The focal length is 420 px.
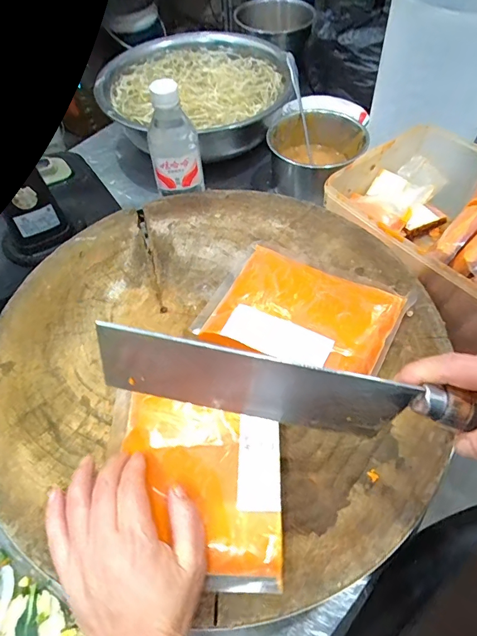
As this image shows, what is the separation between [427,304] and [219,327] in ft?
0.725

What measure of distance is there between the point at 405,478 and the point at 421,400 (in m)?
0.109

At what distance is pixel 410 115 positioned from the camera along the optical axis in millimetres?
739

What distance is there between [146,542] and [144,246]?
1.102 feet

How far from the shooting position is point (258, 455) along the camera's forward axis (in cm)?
32.6

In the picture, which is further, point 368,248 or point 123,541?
point 368,248

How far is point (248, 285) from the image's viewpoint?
16.91 inches

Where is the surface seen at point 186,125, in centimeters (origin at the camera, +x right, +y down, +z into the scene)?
(-6.1, -22.9, 49.7)

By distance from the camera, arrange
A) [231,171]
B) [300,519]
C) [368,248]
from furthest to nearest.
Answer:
[231,171], [368,248], [300,519]

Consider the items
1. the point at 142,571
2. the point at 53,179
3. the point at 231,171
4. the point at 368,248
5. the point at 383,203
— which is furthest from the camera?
the point at 231,171

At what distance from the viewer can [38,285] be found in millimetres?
462

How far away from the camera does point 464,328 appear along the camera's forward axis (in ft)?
1.545

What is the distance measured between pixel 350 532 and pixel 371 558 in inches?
0.87

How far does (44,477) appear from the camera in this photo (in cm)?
34.9

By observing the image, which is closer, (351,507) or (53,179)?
(351,507)

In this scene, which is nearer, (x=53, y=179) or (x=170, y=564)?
(x=170, y=564)

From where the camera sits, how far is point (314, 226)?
507 mm

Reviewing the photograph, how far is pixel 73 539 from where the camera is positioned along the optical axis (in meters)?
0.280

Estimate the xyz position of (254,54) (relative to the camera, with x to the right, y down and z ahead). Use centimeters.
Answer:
(3.1, -49.5, 78.5)

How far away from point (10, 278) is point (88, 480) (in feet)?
1.146

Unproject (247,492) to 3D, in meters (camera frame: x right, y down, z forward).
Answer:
(0.006, 0.129, 0.311)

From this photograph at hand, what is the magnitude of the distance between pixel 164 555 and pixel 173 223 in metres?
0.372

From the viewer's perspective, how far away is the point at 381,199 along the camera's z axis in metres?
0.579
